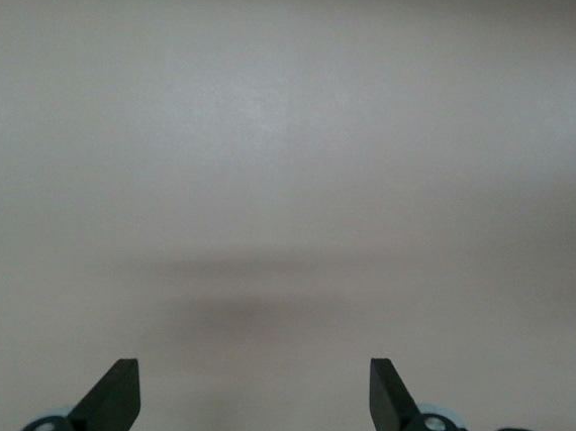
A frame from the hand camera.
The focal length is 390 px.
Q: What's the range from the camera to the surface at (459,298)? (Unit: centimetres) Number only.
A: 60.3
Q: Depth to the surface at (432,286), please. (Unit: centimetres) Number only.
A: 59.8
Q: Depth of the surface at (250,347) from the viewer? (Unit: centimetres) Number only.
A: 59.1
